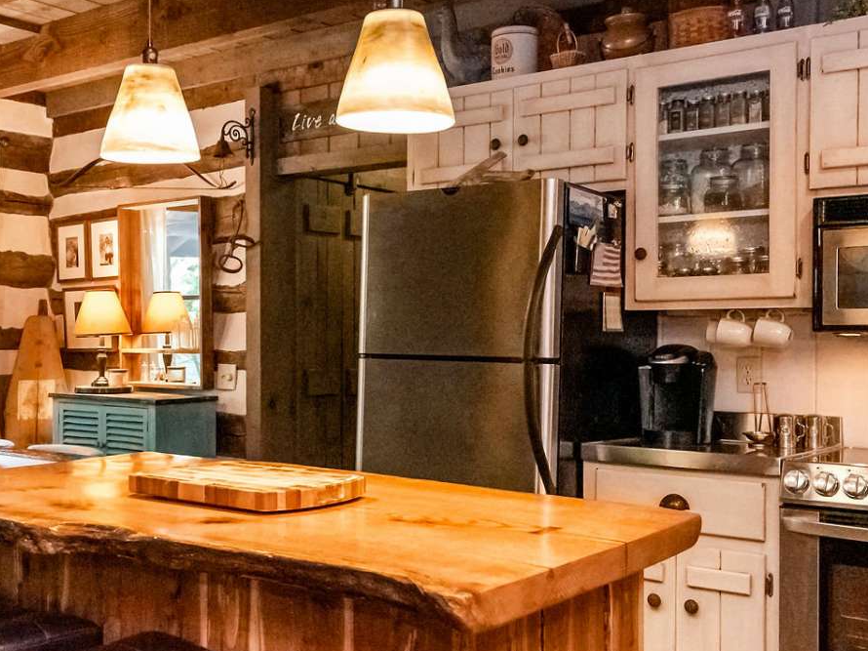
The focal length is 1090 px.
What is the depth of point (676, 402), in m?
3.689
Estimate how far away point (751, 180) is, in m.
3.361
